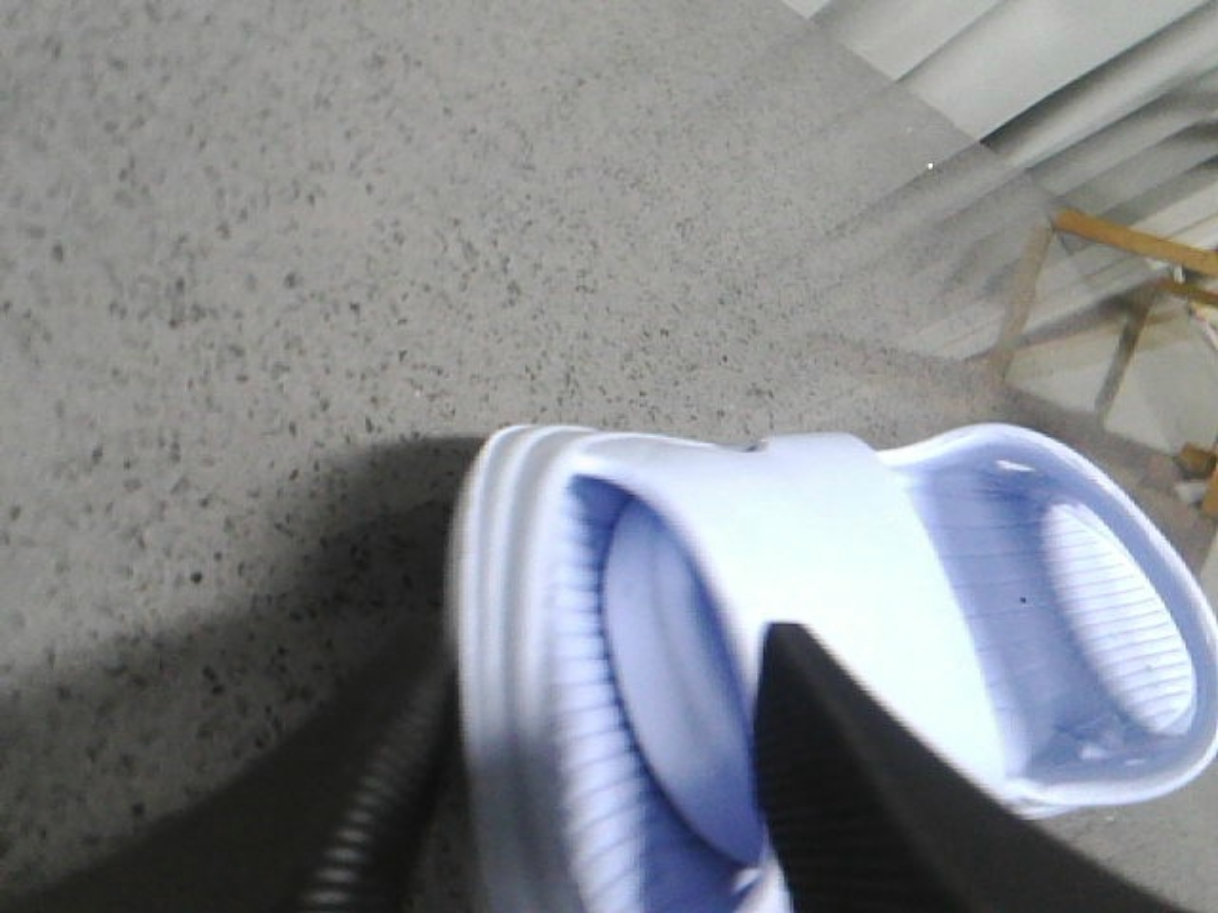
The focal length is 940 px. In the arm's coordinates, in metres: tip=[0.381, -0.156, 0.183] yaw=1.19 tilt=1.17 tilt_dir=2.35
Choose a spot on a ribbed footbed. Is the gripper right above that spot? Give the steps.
Ribbed footbed: pixel (636, 856)
Spot straight below the gripper: (472, 735)
Gap right in the picture: about 0.030 m
Gap up in the picture: about -0.011 m
Picture right, in the arm's axes = (cos(yaw), sin(yaw)) = (cos(1.19), sin(1.19)) = (0.372, 0.928)
Picture up, in the arm's axes = (-sin(yaw), cos(yaw)) = (-0.928, 0.372)
Move = gap right * picture right + gap up * picture up = 0.030 * (0.372, 0.928) + (-0.011) * (-0.928, 0.372) = (0.021, 0.024) m
Goal = tip + move = (0.381, -0.156) + (0.021, 0.024) = (0.402, -0.132) m
Length of the move = sqrt(0.021^2 + 0.024^2) = 0.032 m
Lined up (within 0.02 m)? 0.032 >= 0.02, so no
